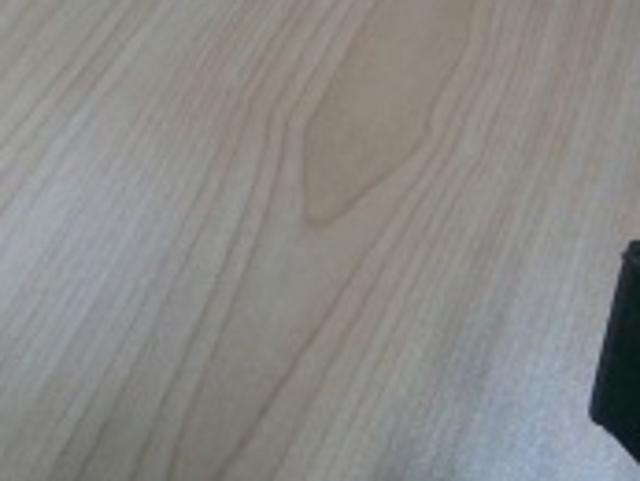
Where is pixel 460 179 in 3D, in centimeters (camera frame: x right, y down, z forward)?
(2.6, -1.2, 16.3)

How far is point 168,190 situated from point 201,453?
2.06 inches

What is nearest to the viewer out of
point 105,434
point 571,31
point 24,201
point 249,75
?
point 105,434

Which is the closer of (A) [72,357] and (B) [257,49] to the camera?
(A) [72,357]

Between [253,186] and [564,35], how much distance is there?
0.083m

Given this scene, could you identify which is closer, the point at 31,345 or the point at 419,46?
the point at 31,345

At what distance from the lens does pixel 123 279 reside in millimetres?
139

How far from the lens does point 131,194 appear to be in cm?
15.0

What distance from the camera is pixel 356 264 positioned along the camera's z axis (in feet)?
0.486

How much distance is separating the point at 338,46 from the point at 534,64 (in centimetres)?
4.2

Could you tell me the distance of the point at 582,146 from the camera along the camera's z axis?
0.173 meters

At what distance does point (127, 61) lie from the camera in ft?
0.557

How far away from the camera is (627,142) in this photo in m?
0.175

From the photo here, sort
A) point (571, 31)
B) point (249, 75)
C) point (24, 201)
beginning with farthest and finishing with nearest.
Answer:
point (571, 31), point (249, 75), point (24, 201)

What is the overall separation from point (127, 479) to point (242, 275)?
0.136 ft

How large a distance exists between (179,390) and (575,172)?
0.090 m

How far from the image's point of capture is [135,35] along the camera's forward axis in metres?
0.175

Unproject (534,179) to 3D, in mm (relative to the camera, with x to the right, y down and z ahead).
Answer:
(40, -12, 166)

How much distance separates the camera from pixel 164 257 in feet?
0.469

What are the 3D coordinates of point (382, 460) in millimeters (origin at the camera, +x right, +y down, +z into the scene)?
(9, 34, 128)

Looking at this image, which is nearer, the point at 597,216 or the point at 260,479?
the point at 260,479

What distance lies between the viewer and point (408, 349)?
0.459ft

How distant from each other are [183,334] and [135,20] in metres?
0.081
